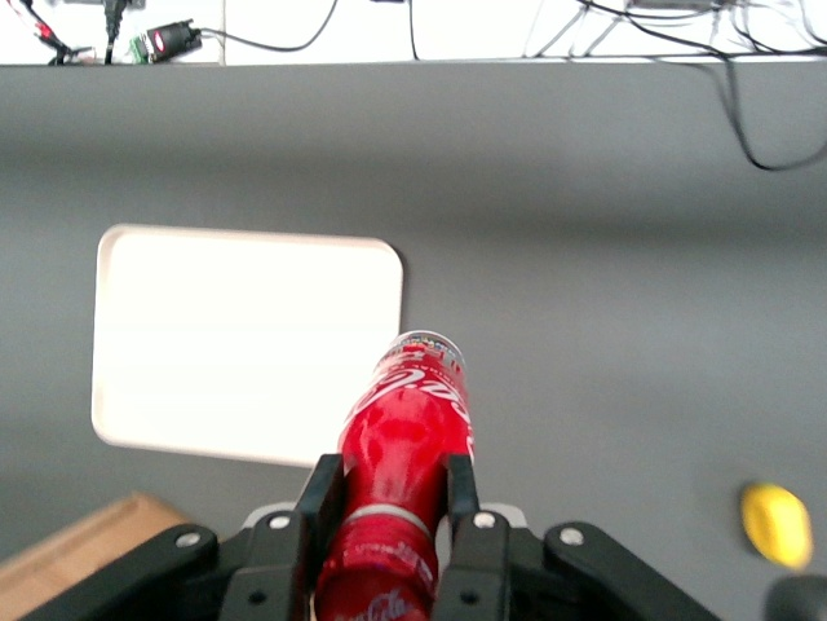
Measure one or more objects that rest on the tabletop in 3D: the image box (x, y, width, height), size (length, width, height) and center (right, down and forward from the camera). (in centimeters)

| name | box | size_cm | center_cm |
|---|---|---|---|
| yellow lemon | [740, 483, 73, 86] | [8.3, 5.2, 4.6] | [38.5, 22.5, 52.5] |

